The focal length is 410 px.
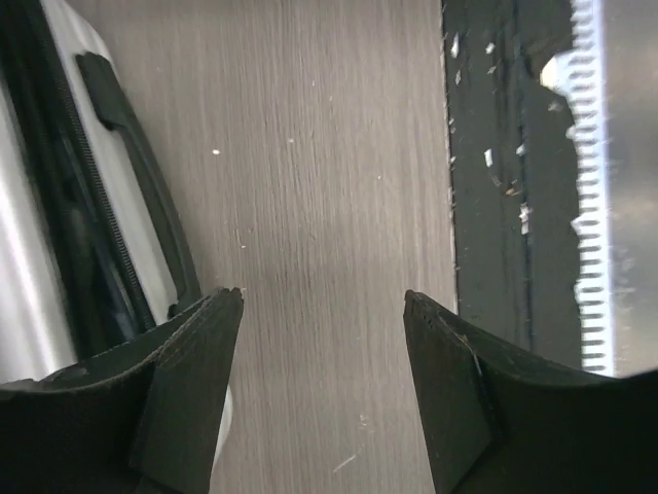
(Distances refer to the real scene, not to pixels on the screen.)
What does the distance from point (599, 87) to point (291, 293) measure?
297 millimetres

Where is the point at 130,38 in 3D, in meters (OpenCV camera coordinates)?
(-0.160, -0.169, 0.320)

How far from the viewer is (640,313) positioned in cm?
32.6

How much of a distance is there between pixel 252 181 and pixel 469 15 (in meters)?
0.22

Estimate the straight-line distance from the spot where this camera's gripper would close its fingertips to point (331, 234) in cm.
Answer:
17.9

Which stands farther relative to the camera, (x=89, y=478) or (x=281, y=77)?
(x=281, y=77)

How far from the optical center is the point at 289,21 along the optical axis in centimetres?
31.9

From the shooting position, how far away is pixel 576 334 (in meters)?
0.33

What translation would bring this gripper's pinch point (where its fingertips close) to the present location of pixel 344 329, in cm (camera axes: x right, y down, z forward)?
(1.5, 4.7, 17.9)

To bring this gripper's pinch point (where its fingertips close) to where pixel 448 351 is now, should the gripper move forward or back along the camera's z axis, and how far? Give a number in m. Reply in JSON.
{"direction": "back", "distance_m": 0.050}

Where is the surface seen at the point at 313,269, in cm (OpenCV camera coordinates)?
(-1.4, 1.6, 32.6)

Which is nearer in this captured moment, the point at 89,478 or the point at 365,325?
the point at 89,478

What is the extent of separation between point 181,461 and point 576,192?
340 mm

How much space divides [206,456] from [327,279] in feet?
0.72

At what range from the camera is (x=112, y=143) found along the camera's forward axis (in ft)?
0.81

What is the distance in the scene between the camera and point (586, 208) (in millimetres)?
322

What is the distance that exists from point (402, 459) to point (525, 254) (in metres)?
0.20

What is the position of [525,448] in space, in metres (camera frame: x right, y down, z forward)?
(0.031, 0.031, 0.062)

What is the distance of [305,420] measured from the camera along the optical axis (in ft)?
1.08

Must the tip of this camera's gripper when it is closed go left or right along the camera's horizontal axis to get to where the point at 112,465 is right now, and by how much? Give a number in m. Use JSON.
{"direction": "left", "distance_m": 0.032}

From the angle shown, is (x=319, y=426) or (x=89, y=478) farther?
(x=319, y=426)

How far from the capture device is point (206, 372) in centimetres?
11.0

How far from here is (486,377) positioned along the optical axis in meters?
0.08

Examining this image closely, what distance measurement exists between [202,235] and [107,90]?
12.1 centimetres

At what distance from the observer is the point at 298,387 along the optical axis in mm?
329
